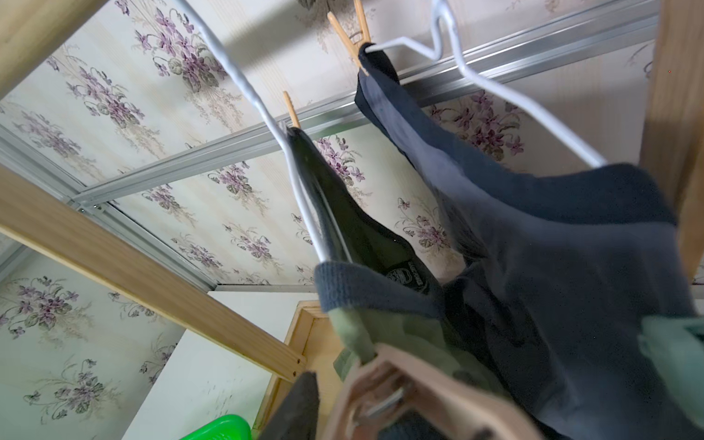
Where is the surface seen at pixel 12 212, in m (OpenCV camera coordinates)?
(-0.322, -0.007, 0.330)

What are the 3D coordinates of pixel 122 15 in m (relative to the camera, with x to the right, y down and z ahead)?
(-0.290, -0.244, 0.421)

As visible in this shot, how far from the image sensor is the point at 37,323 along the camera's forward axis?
0.731 meters

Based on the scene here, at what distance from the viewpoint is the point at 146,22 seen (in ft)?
1.370

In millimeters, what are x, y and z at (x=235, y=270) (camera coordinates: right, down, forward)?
(-313, 127, 895)

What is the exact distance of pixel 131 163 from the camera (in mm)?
662

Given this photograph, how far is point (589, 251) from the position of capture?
95mm

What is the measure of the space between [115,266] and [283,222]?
30.1 cm

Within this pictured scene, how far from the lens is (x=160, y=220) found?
81.3 centimetres

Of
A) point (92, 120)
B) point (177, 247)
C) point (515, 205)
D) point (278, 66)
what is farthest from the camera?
point (177, 247)

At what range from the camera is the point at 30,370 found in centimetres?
71.9

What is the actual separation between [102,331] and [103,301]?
0.222ft

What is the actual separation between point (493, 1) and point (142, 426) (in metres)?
1.009

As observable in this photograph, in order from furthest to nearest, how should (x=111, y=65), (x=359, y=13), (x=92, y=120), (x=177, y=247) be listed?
1. (x=177, y=247)
2. (x=92, y=120)
3. (x=111, y=65)
4. (x=359, y=13)

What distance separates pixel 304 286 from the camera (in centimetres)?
79.9

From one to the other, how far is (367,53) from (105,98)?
20.09 inches

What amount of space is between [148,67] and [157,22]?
83 millimetres

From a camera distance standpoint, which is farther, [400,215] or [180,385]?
[180,385]

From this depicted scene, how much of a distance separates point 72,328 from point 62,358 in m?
0.057

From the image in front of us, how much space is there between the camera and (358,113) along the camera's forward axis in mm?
358

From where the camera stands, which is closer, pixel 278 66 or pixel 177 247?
pixel 278 66

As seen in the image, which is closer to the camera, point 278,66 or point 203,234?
point 278,66

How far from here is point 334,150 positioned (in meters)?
0.471
